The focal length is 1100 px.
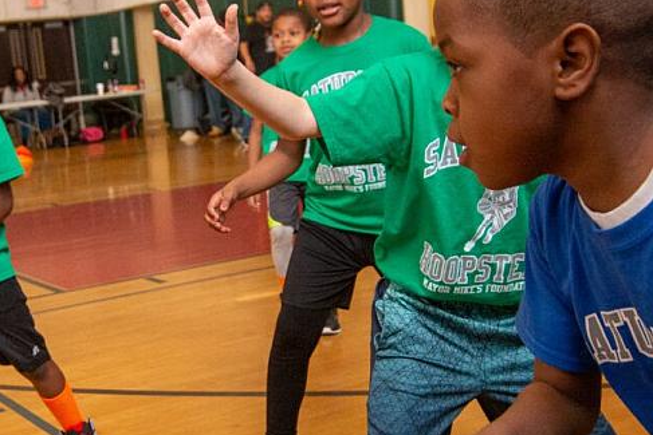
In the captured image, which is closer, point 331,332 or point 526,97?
point 526,97

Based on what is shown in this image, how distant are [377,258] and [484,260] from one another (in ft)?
0.85

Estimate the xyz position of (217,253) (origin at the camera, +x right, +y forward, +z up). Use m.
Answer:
(-0.76, 7.70, -0.25)

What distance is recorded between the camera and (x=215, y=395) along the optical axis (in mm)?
4548

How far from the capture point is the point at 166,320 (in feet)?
19.2

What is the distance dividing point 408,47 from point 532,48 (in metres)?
2.16

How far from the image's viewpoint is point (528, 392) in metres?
1.61

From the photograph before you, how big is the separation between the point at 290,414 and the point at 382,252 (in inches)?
44.8

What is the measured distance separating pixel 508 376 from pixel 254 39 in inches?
531

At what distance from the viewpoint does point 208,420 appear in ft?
13.9

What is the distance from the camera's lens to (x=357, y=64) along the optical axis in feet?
11.2

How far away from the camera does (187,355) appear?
5201 millimetres

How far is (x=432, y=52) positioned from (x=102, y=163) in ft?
42.3

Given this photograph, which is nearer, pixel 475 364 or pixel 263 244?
pixel 475 364

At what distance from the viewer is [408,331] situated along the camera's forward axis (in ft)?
7.50

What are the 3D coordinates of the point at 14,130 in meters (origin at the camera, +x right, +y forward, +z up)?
(-5.32, 18.42, 1.49)

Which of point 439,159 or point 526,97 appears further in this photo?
point 439,159

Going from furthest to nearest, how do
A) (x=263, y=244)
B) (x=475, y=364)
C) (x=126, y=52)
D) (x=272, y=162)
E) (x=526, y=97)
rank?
(x=126, y=52) → (x=263, y=244) → (x=272, y=162) → (x=475, y=364) → (x=526, y=97)

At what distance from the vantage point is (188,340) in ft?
17.8

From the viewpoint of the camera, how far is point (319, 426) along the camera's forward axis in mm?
4093

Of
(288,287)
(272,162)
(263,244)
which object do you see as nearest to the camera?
(272,162)

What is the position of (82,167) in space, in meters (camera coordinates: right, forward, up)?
(-3.25, 14.51, 0.67)

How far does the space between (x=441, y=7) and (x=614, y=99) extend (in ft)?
0.76
